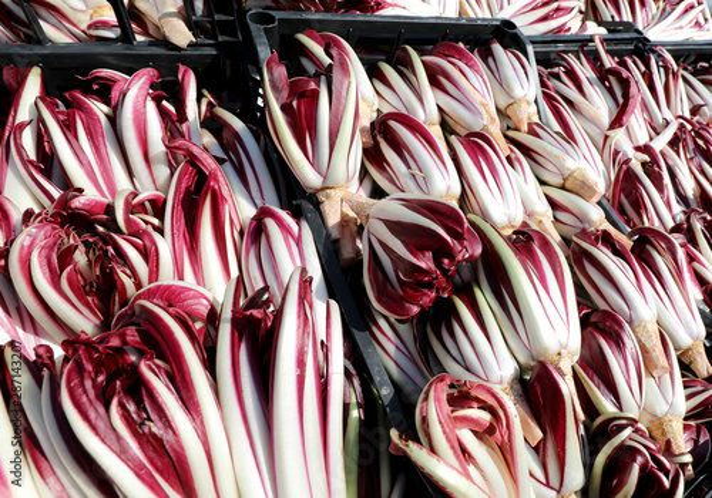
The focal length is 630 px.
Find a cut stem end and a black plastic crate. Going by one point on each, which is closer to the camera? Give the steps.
Cut stem end: at (651, 347), depth ≈ 53.1 cm
Black plastic crate: at (378, 33), depth ≈ 68.9 cm
Comparison: 53.1 < 68.9
Closer to the camera: cut stem end
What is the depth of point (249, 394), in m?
0.425
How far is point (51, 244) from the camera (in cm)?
46.1
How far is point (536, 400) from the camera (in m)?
0.473
